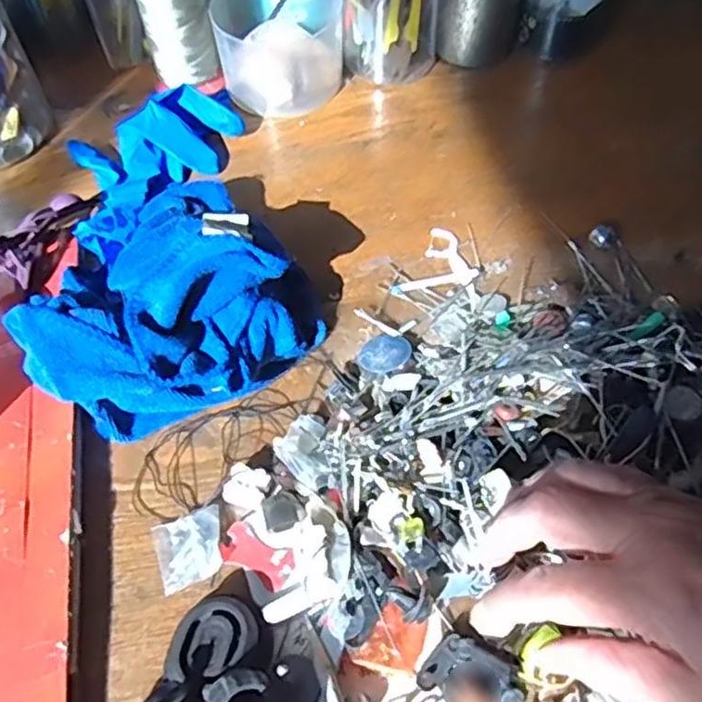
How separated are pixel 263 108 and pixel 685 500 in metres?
0.418

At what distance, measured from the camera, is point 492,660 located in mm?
298

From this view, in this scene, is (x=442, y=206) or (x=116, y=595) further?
(x=442, y=206)

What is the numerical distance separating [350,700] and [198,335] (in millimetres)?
185

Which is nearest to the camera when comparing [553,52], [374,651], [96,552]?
[374,651]

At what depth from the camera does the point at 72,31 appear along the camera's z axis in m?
0.586

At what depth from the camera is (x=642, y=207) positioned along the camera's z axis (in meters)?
0.469

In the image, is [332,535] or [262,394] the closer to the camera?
[332,535]

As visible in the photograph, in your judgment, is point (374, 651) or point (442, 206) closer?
point (374, 651)

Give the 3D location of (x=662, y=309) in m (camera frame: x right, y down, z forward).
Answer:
(0.182, -0.024, 0.415)

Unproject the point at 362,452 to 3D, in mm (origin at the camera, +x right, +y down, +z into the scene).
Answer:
(5, 50, 349)

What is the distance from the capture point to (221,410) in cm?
39.3

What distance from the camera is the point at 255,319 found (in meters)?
0.372

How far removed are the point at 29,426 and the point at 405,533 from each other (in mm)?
208

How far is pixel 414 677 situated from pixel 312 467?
0.108m

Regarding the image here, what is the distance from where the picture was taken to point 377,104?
55.5 centimetres

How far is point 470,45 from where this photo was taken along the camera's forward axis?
553 mm

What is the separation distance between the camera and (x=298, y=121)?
0.537 meters

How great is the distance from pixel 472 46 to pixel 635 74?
0.133 m

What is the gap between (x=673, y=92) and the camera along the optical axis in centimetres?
55.0

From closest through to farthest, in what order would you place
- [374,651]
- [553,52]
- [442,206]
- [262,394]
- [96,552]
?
[374,651]
[96,552]
[262,394]
[442,206]
[553,52]

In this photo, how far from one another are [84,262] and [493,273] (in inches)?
10.16

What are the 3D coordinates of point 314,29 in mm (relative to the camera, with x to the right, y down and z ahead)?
(-30, -263, 575)
